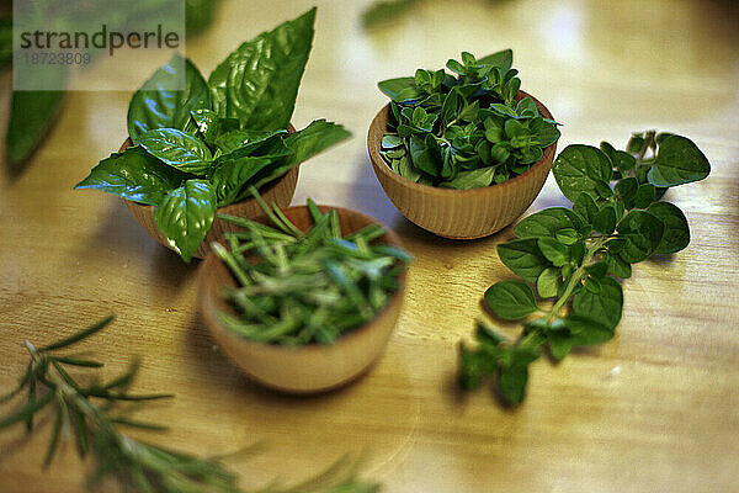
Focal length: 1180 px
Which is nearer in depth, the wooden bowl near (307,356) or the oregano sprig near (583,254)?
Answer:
The wooden bowl.
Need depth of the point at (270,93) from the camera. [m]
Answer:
About 0.434 meters.
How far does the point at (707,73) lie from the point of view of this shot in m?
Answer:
About 0.497 meters.
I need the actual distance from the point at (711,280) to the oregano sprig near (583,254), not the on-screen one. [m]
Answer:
About 0.052 meters.
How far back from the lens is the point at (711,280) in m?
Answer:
About 0.418 meters.
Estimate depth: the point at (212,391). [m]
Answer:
About 0.394 meters.
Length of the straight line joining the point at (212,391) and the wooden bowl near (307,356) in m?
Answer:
About 0.060 meters.
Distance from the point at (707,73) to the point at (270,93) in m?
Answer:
About 0.191 meters.
